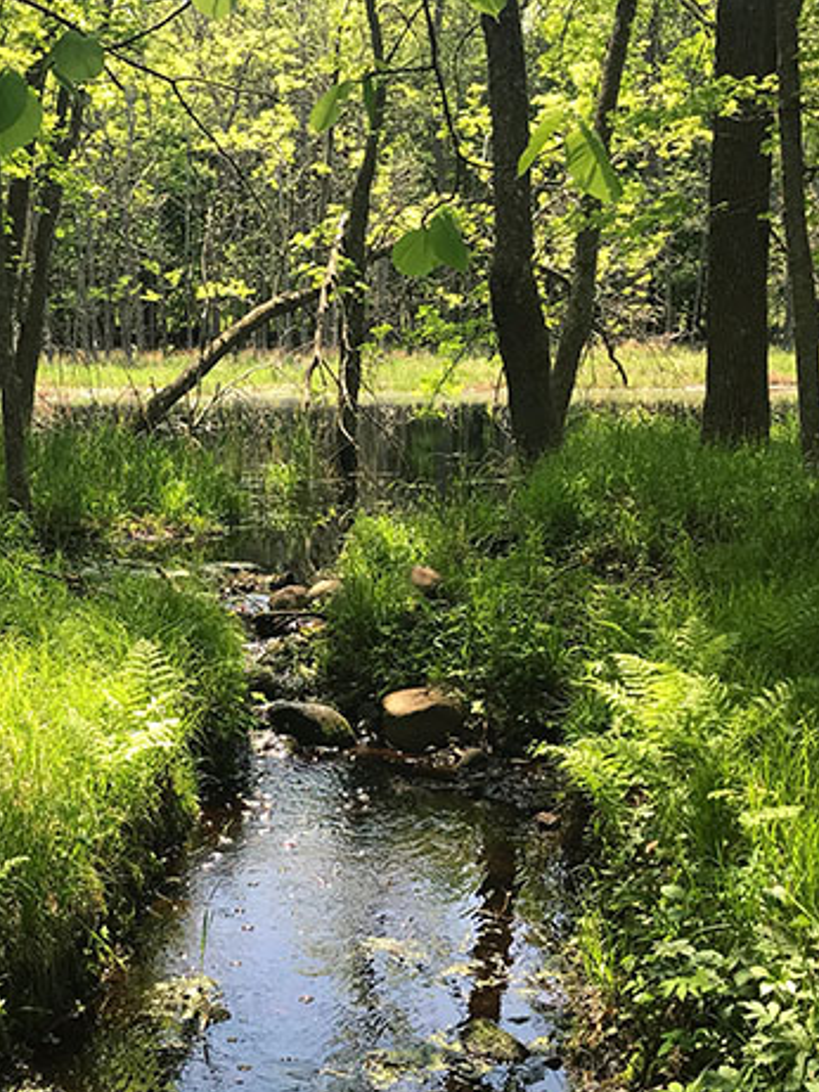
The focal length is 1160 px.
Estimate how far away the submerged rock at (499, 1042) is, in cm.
454.3
